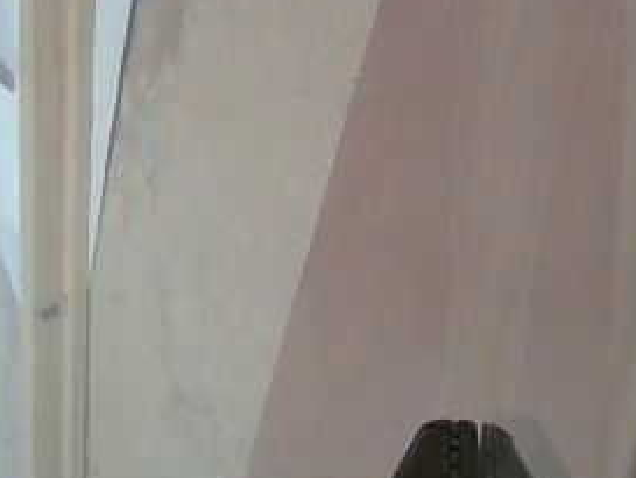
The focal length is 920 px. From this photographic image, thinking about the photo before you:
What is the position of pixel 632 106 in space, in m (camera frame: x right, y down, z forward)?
(0.037, -0.016, 0.104)

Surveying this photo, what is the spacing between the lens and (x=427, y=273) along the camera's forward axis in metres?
0.145

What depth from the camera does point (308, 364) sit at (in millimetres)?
183

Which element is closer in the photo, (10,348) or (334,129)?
(334,129)

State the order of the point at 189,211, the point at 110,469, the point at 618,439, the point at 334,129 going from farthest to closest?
the point at 110,469 → the point at 189,211 → the point at 334,129 → the point at 618,439

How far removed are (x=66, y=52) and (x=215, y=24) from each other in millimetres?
95

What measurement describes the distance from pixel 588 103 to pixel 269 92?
0.280 feet

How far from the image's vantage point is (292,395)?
0.192 meters

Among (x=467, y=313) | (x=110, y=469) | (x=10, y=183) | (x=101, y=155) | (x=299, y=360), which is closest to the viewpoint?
(x=467, y=313)

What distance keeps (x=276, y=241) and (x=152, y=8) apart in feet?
0.260

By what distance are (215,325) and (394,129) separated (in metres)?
0.091

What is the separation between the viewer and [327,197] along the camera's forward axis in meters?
0.168

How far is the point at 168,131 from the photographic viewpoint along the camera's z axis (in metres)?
0.232

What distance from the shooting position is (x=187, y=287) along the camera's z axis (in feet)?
0.771

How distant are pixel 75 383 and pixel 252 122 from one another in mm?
165

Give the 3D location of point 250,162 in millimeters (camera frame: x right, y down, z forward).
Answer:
(-13, -16, 195)

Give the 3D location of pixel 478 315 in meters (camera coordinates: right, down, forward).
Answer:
(0.024, 0.011, 0.136)

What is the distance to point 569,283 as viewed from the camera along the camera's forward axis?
0.119 metres

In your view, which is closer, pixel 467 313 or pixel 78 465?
pixel 467 313

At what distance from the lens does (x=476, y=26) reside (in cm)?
12.6

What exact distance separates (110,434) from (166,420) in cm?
5.5

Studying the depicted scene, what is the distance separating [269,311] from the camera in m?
0.196

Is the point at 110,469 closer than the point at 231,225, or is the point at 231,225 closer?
the point at 231,225
